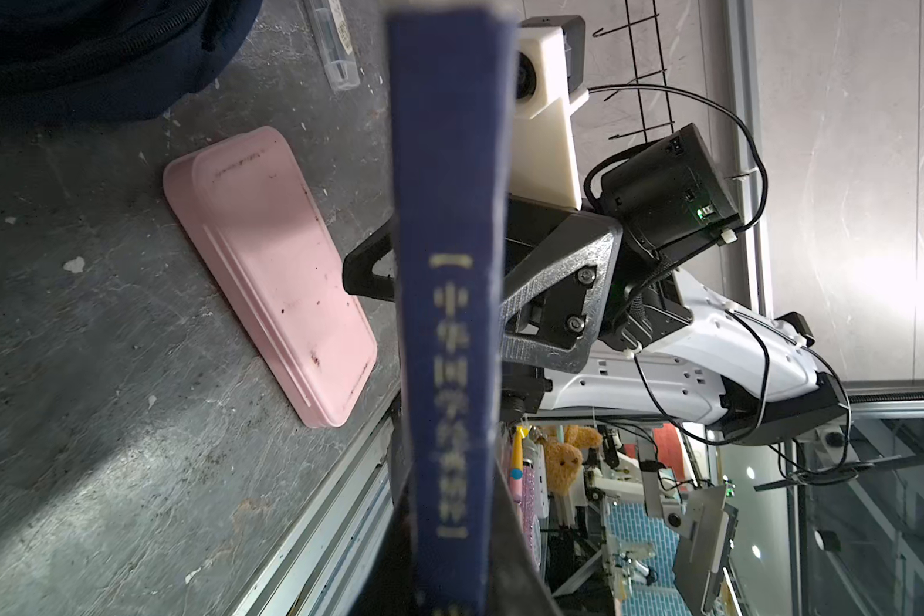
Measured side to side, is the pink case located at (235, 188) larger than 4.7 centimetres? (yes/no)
Yes.
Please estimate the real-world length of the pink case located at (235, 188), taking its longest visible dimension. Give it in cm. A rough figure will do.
Approximately 20 centimetres.
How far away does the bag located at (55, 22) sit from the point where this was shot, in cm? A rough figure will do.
Approximately 15 centimetres.
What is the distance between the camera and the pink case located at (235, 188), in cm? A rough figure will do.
Approximately 24 centimetres.
